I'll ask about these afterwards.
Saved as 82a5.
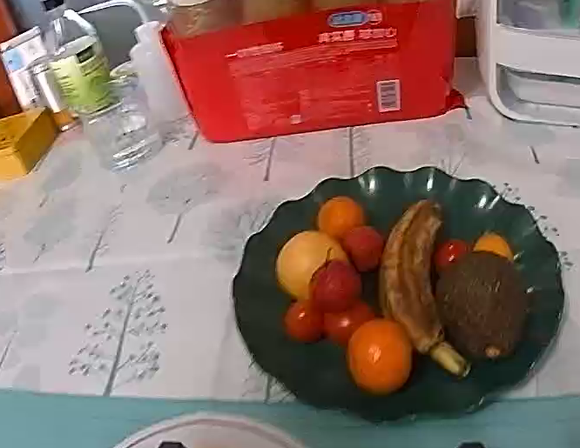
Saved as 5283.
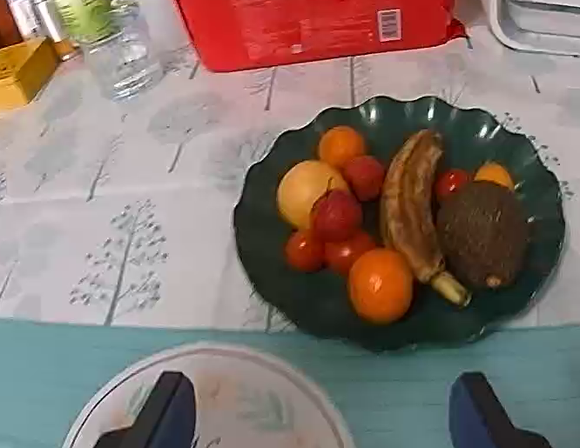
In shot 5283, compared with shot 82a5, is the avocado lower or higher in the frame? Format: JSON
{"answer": "higher"}
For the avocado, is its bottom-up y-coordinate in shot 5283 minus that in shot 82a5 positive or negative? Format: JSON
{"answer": "positive"}
